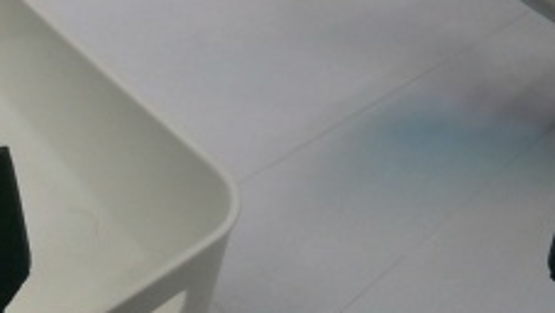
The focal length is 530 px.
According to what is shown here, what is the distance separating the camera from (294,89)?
1.225 feet

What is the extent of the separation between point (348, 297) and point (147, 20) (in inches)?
10.17

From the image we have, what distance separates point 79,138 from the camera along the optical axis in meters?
0.257

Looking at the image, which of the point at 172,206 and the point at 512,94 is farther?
the point at 512,94

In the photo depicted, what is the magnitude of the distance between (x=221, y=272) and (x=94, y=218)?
72 mm

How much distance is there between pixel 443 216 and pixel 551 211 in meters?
0.073

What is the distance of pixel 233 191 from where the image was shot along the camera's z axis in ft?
0.569

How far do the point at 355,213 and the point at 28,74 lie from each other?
0.190 m

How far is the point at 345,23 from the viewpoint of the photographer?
1.461 feet

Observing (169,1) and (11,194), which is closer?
(11,194)

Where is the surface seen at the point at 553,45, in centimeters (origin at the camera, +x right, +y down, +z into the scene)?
(23.5, -9.4, 47.3)

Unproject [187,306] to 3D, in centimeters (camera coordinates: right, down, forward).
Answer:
(-3.2, 5.3, 18.3)

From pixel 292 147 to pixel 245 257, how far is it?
0.089 m

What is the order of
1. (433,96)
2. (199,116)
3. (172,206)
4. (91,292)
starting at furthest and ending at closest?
(433,96) > (199,116) > (91,292) > (172,206)

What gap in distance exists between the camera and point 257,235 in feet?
0.917

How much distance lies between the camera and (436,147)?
0.354 m

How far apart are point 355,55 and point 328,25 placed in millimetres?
40

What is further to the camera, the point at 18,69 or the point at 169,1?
the point at 169,1

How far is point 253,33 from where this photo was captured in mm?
413

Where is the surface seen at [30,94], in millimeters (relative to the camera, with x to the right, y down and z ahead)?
(-133, -33, 284)

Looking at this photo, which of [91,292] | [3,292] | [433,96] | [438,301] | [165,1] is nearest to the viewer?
[3,292]

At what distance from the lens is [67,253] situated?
0.828 ft

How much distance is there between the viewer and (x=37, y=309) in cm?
23.0
